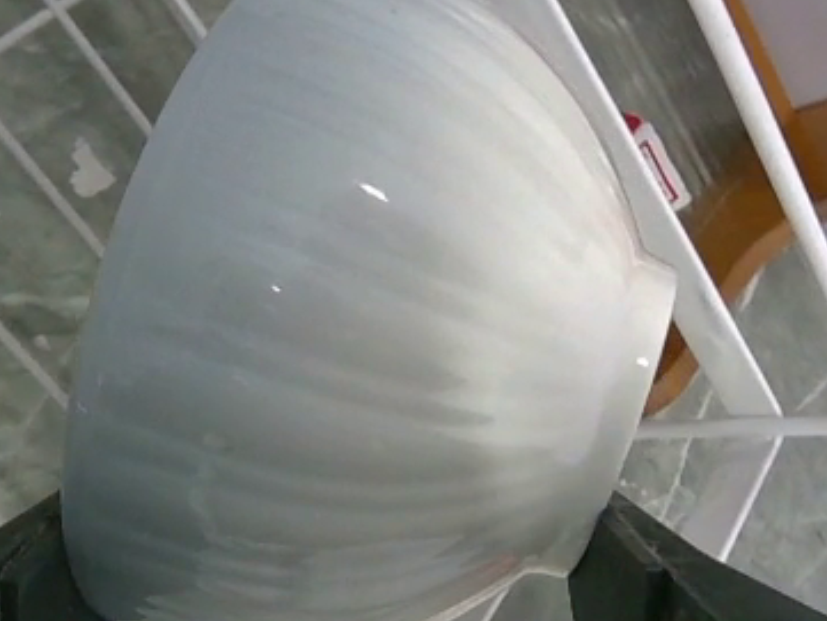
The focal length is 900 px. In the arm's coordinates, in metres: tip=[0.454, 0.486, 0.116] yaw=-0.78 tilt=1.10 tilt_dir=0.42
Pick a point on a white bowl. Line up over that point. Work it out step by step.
White bowl: at (376, 326)
Where the gripper would land: (367, 489)
Gap right in the picture: about -0.025 m
Gap up in the picture: about 0.020 m
Picture right, in the arm's axes = (cos(yaw), sin(yaw)) = (cos(-0.78), sin(-0.78)) = (0.711, -0.703)
Picture up, in the arm's axes = (-sin(yaw), cos(yaw)) = (0.703, 0.711)
Move = gap right * picture right + gap up * picture up = -0.025 * (0.711, -0.703) + 0.020 * (0.703, 0.711) = (-0.004, 0.032) m
Target = tip + move = (0.454, 0.486) + (-0.004, 0.032) = (0.450, 0.518) m
Length of the move = sqrt((-0.004)^2 + 0.032^2) = 0.032 m
Lined up to begin with (within 0.02 m)? 0.032 >= 0.02, so no
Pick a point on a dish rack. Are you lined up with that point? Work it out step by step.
Dish rack: at (752, 427)
Where the gripper would land: (367, 489)
Gap right in the picture: about 0.115 m
Gap up in the picture: about 0.015 m
Picture right, in the arm's axes = (cos(yaw), sin(yaw)) = (cos(-0.78), sin(-0.78)) = (0.711, -0.703)
Picture up, in the arm's axes = (-sin(yaw), cos(yaw)) = (0.703, 0.711)
Move = gap right * picture right + gap up * picture up = 0.115 * (0.711, -0.703) + 0.015 * (0.703, 0.711) = (0.092, -0.070) m
Target = tip + move = (0.454, 0.486) + (0.092, -0.070) = (0.546, 0.416) m
Length of the move = sqrt(0.092^2 + (-0.070)^2) = 0.116 m
Lined up (within 0.02 m)? 0.116 >= 0.02, so no
